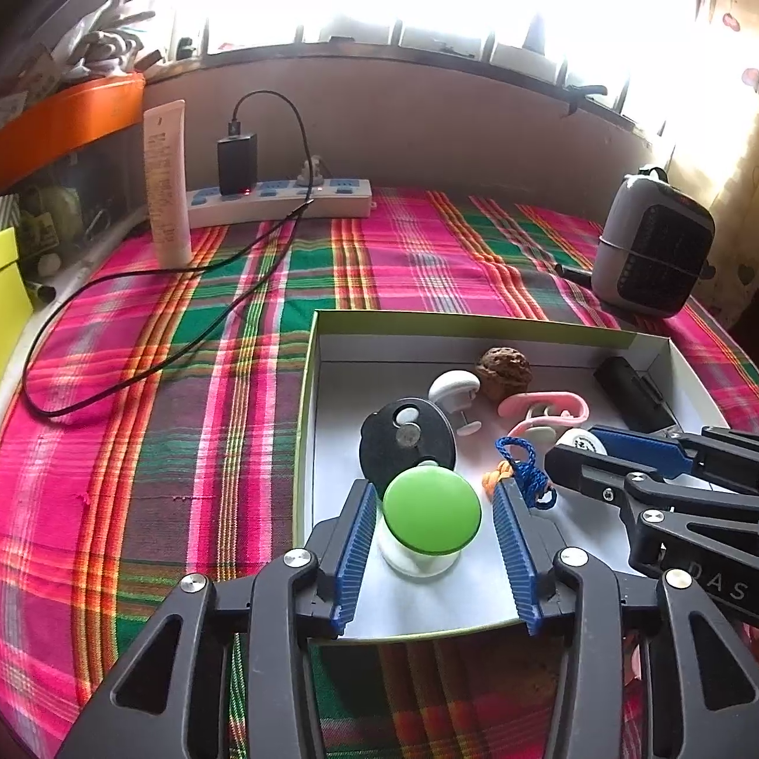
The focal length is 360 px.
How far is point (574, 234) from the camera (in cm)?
45.0
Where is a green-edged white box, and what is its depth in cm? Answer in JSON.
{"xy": [367, 359], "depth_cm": 19.5}
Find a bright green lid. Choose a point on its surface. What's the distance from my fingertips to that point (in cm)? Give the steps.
Where the fingertips would meet: pixel (432, 490), depth: about 13.1 cm
Bright green lid: pixel (432, 509), depth: about 11.4 cm
Ahead = object depth - fingertip depth = 11.4 - 13.1 = -1.7 cm
Right of the fingertips: about 0.0 cm
Down from the fingertips: about 0.2 cm
Distance = sqrt(ahead^2 + right^2 + down^2) = sqrt((-1.7)^2 + 0.0^2 + 0.2^2) = 1.7 cm
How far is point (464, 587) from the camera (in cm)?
12.7
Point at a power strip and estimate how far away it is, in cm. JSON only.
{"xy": [338, 198], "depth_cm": 32.1}
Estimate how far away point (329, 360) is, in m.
0.191
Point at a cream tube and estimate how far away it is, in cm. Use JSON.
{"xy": [159, 191], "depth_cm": 18.5}
